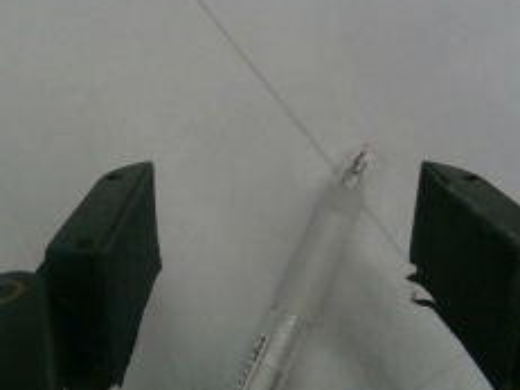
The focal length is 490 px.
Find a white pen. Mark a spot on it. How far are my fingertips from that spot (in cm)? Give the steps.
Where the fingertips would meet: at (280, 199), depth ≈ 11.2 cm
White pen: at (300, 294), depth ≈ 14.2 cm
Forward = object depth - fingertip depth = 14.2 - 11.2 = 3.0 cm
Right of the fingertips ≈ 0.8 cm
Down from the fingertips ≈ 2.9 cm
Distance = √(forward² + right² + down²) = √(3.0² + 0.8² + 2.9²) = 4.2 cm
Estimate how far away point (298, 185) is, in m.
0.15
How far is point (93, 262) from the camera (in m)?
0.07
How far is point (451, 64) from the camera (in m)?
0.16
